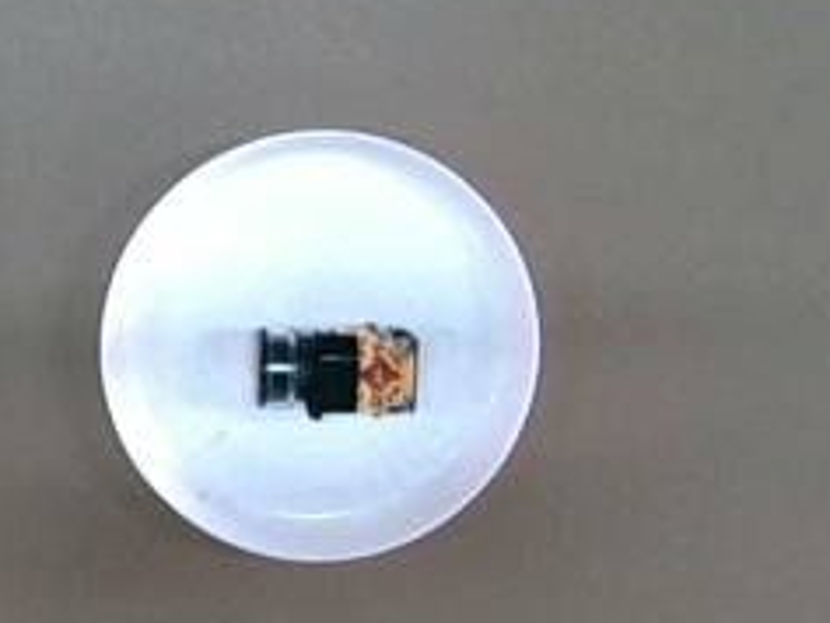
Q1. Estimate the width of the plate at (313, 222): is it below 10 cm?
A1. No

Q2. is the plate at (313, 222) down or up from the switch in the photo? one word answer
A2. Up

